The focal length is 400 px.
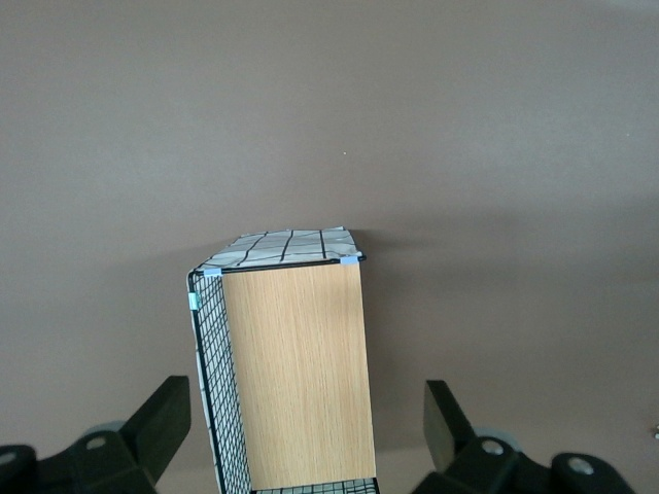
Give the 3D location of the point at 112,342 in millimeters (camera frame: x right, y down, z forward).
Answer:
(-315, 129, 570)

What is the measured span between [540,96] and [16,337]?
80.4cm

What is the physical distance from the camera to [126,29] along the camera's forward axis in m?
0.512

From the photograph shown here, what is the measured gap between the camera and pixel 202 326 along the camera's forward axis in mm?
366

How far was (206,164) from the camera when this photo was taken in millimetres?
538

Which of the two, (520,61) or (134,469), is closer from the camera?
(134,469)

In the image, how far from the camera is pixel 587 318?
587 millimetres

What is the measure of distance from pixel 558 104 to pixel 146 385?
715 mm

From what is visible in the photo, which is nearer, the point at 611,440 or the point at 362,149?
the point at 362,149

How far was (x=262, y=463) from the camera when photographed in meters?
0.436

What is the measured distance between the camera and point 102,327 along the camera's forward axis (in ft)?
1.861

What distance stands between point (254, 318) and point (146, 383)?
32.0cm

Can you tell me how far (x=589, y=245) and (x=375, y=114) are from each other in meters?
0.360

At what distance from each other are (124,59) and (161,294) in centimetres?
31.7

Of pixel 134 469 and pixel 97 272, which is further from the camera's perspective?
pixel 97 272

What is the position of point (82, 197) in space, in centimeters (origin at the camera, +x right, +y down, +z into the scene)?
(-34.0, -7.5, 54.1)

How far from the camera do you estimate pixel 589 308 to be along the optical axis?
1.920 feet

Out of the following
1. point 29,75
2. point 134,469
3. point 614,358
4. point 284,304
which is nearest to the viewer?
point 134,469

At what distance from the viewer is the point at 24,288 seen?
558mm

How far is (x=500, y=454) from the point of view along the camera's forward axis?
0.310ft

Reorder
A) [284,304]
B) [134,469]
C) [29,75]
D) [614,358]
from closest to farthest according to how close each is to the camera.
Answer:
[134,469]
[284,304]
[29,75]
[614,358]

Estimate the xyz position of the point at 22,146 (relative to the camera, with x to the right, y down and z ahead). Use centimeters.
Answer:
(-41.5, -14.2, 53.1)

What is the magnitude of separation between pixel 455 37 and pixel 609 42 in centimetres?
20.5
